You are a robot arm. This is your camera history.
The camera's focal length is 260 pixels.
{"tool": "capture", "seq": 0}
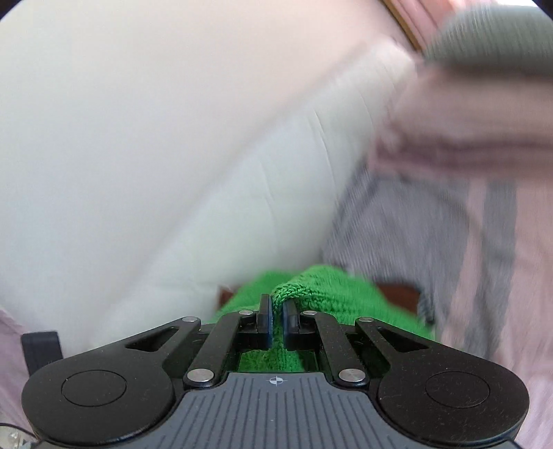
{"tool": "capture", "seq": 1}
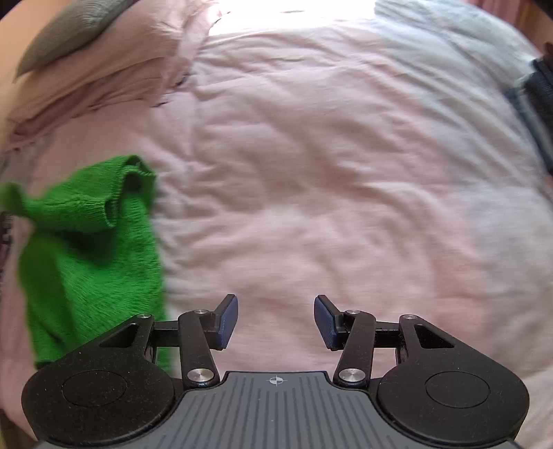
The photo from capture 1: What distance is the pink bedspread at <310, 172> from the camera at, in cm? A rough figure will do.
32 cm
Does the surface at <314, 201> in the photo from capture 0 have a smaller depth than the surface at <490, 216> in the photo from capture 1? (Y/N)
N
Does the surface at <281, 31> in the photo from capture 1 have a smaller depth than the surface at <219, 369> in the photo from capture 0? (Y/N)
N
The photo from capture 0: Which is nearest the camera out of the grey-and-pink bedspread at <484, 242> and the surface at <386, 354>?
the surface at <386, 354>
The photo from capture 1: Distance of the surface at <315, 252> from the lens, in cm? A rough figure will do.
28 cm
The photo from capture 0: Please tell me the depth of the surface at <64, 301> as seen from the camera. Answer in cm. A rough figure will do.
37 cm
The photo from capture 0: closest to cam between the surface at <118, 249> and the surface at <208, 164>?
the surface at <118, 249>
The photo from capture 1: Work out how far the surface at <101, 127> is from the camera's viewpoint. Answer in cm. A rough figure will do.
44 cm
